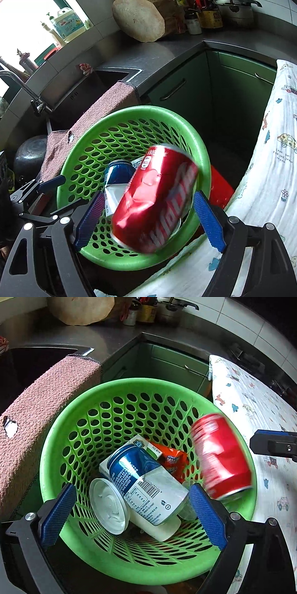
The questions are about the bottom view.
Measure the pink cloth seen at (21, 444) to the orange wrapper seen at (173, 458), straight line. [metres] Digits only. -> 0.266
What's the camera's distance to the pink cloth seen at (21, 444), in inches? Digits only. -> 5.7
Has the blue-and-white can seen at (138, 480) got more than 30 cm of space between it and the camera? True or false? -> false
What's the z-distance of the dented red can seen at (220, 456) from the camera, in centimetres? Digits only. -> 16.5
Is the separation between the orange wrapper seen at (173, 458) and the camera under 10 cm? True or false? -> false
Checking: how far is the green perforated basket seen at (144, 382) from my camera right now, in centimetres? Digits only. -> 22.3
